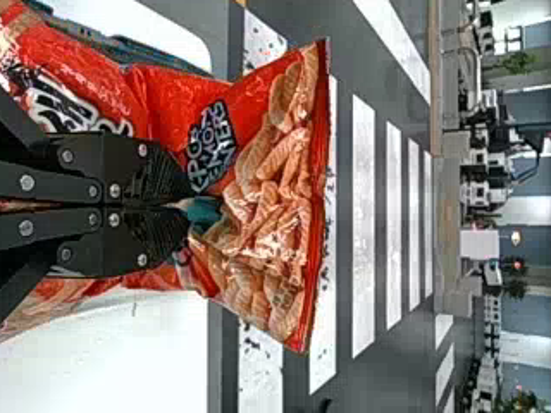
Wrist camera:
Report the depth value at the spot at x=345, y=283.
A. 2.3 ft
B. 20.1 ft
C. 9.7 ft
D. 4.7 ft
C.
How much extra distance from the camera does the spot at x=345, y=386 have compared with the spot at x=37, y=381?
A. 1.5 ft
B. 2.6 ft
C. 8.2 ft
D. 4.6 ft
C.
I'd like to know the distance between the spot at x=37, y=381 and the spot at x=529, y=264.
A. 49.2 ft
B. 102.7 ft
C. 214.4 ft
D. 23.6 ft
A.
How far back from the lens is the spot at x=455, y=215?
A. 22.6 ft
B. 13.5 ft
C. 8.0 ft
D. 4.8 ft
A.
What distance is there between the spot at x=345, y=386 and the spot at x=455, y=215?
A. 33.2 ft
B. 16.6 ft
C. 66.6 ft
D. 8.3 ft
B.
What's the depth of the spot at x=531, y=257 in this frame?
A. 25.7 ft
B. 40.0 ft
B.
